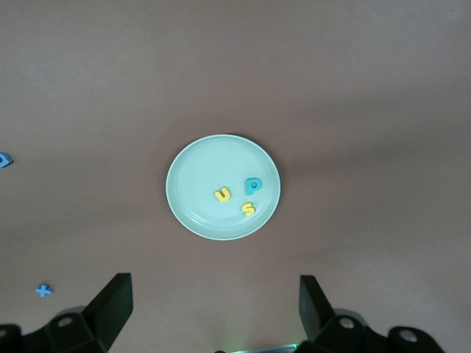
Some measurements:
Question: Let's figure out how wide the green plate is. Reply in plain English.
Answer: The estimated width of the green plate is 19.8 cm.

